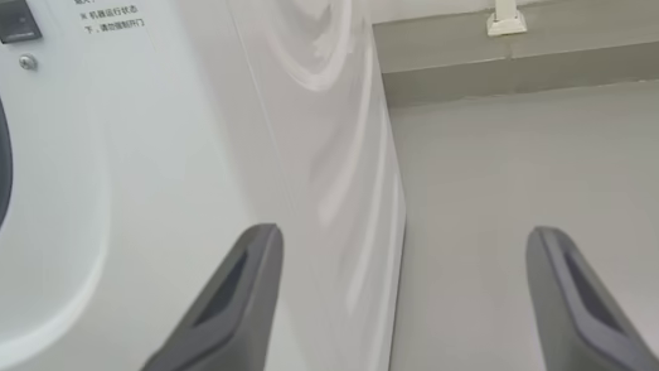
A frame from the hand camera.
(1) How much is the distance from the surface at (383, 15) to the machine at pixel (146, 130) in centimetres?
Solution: Approx. 105.3 centimetres
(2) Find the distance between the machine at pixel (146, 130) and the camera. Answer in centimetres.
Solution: Approx. 32.7 centimetres
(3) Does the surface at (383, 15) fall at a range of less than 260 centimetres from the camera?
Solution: Yes
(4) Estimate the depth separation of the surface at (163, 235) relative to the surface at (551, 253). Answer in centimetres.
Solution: Approx. 27.2 centimetres
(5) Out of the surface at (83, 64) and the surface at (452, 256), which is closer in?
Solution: The surface at (83, 64)
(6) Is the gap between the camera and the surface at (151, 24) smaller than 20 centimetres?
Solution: No
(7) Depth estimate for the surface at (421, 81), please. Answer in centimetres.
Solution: Approx. 115.0 centimetres
